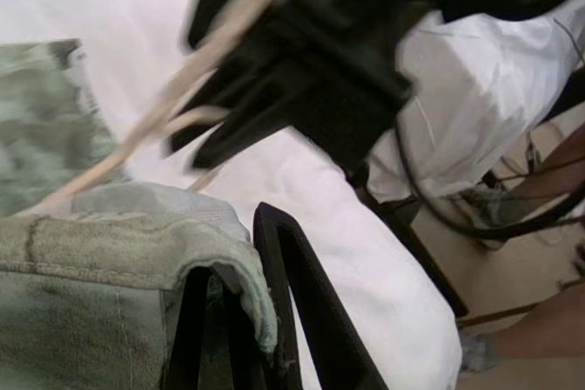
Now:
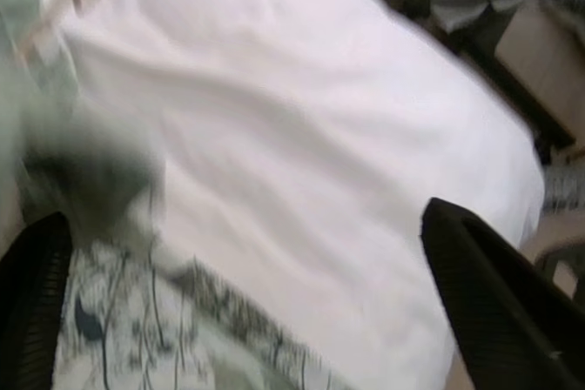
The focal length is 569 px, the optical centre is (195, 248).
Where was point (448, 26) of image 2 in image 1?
[380, 200]
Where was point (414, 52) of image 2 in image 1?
[381, 239]
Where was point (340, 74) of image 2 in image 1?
[328, 248]
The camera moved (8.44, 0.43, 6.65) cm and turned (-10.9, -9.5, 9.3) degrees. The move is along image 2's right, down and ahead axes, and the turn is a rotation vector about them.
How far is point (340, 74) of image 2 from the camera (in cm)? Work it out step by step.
Same point in image 1: (328, 248)
Lens distortion: small
Corrected for the turn = (328, 248) rotated by (10.9, 9.5, -9.3) degrees = (426, 104)
Shift in x = 426 - 340 = 86 px
Pixels from centre = 426 - 195 = 231 px
Depth = (focal length × move right - pixels from centre × move ahead) / shift = (569 × 8.44 - 231 × 6.65) / 86 = (4802.36 - 1536.15) / 86 = 3266.21 / 86 = 38.0 cm
